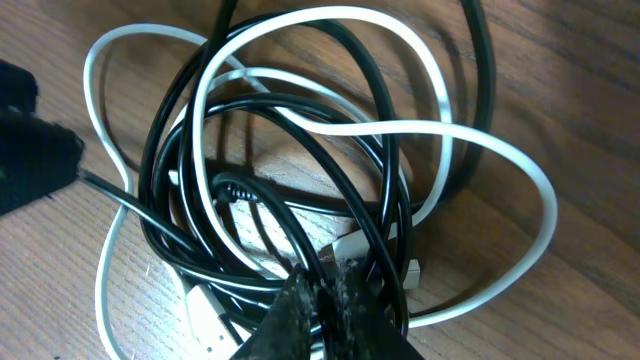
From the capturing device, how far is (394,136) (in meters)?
0.098

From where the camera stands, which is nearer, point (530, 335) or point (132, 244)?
point (530, 335)

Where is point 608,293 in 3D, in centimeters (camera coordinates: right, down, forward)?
(8.9, 3.5, 9.8)

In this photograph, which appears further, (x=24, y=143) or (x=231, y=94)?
(x=231, y=94)

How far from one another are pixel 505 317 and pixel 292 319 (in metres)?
0.080

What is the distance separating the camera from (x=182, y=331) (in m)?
0.134

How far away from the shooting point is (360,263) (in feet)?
0.340

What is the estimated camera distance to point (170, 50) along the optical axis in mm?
127

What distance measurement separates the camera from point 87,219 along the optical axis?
0.142 meters

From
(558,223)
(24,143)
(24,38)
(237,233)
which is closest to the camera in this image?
(24,143)

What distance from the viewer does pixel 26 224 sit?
0.150 m

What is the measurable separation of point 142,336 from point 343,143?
120 millimetres

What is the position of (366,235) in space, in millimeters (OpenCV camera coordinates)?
(15, 17, 97)

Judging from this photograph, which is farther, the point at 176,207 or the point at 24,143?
the point at 176,207

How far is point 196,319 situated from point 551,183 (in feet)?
0.417

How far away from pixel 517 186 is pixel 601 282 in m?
0.038

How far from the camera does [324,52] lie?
0.113 meters

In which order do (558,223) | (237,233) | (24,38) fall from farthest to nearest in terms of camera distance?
(24,38) → (237,233) → (558,223)

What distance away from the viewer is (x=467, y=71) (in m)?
0.103

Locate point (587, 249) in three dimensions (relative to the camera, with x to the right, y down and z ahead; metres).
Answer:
(0.083, 0.022, 0.099)

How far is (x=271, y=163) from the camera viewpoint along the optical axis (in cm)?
12.0

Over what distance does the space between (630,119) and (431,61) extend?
6.0 centimetres

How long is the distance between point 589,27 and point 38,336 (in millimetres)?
251
